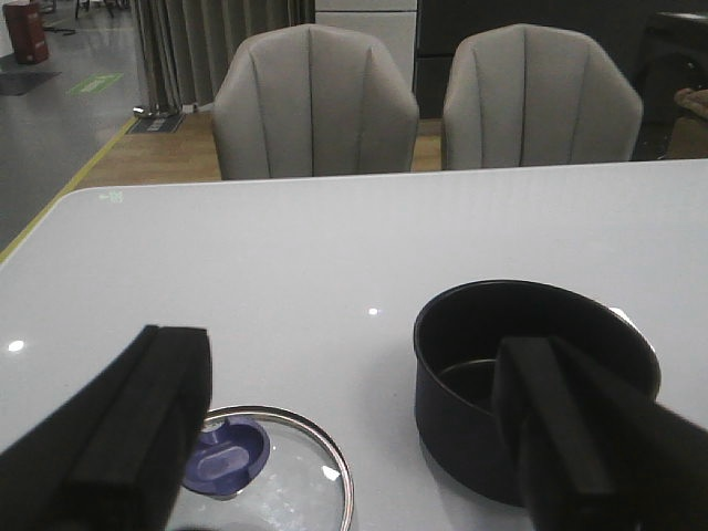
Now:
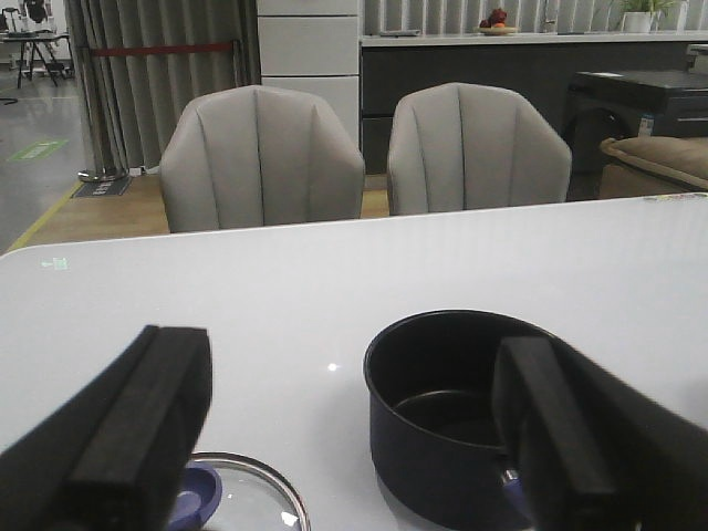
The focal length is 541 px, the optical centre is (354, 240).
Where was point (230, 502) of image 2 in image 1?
[277, 455]
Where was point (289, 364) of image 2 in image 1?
[335, 321]
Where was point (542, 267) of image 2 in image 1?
[603, 231]
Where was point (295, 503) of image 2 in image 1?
[338, 459]
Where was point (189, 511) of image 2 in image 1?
[238, 466]
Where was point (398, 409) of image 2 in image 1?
[444, 375]
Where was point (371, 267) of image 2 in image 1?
[421, 223]
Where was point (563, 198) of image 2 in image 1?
[629, 154]
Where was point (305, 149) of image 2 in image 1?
[358, 94]
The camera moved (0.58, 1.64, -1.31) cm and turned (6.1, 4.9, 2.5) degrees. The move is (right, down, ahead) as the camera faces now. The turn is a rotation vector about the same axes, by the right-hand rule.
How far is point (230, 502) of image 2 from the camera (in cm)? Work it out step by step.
Match in image 1: (277, 455)
Lens distortion: small
Corrected for the turn = (277, 455) rotated by (-6.1, -4.9, -2.5) degrees = (235, 534)
Disparity in y = 534 - 502 = 32 px
Pixels from centre = 534 - 240 = 294 px
Depth = (focal length × move down - pixels from centre × move ahead) / disparity = (541 × 1.64 - 294 × (-1.31)) / 32 = (887.24 - (-385.14)) / 32 = 1272.38 / 32 = 39.8 cm
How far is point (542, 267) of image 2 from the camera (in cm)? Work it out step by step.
Match in image 1: (603, 231)
Lens distortion: small
Corrected for the turn = (603, 231) rotated by (-6.1, -4.9, -2.5) degrees = (550, 279)
Disparity in y = 279 - 267 = 12 px
Pixels from centre = 279 - 240 = 39 px
Depth = (focal length × move down - pixels from centre × move ahead) / disparity = (541 × 1.64 - 39 × (-1.31)) / 12 = (887.24 - (-51.09)) / 12 = 938.33 / 12 = 78.2 cm
